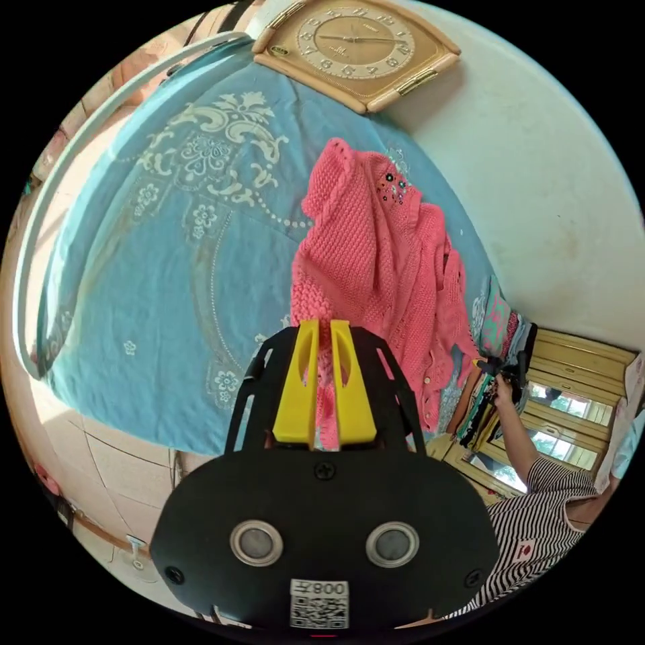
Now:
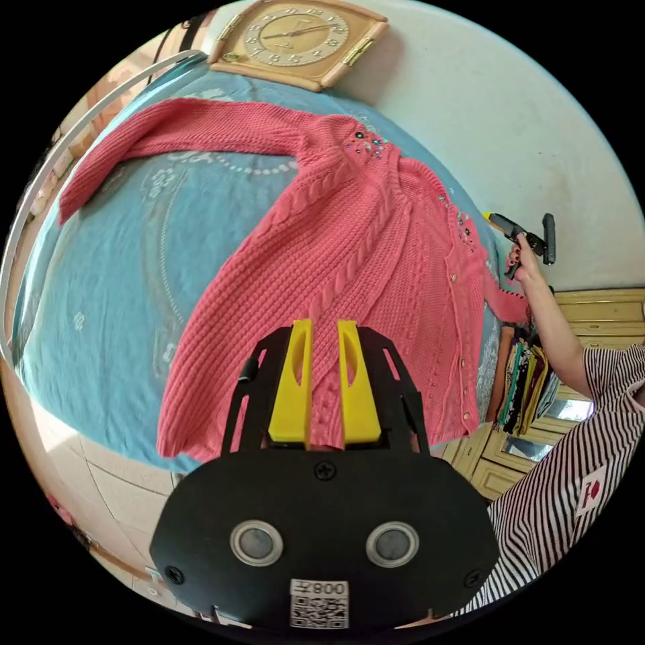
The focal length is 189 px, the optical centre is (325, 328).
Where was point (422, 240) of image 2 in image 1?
[419, 289]
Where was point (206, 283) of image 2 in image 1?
[251, 328]
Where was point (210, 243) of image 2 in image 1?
[254, 295]
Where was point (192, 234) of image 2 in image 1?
[238, 285]
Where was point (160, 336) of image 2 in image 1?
[213, 366]
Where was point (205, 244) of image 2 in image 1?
[250, 295]
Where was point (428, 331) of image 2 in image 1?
[406, 363]
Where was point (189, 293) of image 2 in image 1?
[237, 335]
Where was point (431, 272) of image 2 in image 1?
[419, 316]
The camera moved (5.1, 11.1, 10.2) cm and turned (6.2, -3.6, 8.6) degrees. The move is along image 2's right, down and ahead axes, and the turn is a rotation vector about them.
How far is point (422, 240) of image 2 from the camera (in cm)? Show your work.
Same point in image 1: (419, 289)
Lens distortion: too large to triangulate
Depth ≈ 39.6 cm
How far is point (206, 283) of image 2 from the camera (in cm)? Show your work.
Same point in image 1: (251, 328)
Lens distortion: too large to triangulate
Depth ≈ 21.6 cm
